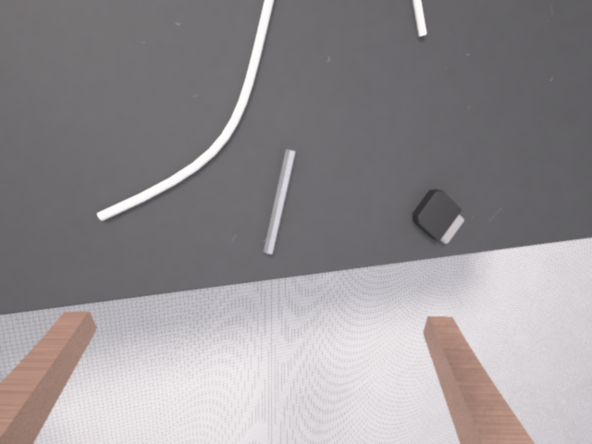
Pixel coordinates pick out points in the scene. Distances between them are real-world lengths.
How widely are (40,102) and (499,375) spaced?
5.692 feet

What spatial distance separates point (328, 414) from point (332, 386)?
0.110 metres

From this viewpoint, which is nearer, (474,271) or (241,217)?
(241,217)

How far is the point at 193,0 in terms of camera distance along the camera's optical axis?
0.230 meters

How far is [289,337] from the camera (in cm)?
107.6

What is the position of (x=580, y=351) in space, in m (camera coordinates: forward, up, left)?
(1.635, -0.584, -1.278)

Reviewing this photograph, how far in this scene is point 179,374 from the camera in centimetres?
98.3

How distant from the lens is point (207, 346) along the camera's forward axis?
992 mm

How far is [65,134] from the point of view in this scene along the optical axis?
0.224 m

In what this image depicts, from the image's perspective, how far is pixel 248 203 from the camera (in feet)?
0.902

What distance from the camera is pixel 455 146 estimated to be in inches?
12.95

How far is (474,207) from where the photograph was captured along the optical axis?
35.5cm

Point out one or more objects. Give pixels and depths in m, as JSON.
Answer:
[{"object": "plug", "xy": [437, 215], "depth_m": 0.326}]

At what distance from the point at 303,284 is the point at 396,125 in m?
0.792

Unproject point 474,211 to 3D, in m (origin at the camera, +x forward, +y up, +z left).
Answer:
(0.356, 0.010, -0.174)

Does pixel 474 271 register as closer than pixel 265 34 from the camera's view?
No

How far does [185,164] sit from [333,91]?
123 mm
